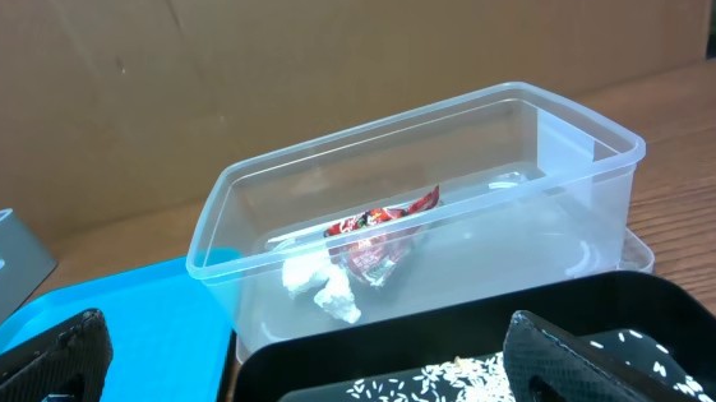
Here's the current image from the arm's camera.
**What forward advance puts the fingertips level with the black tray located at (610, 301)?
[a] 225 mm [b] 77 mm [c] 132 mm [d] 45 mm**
c

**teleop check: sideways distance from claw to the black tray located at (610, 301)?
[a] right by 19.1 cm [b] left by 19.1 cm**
a

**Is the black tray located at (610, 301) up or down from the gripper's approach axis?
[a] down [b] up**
a

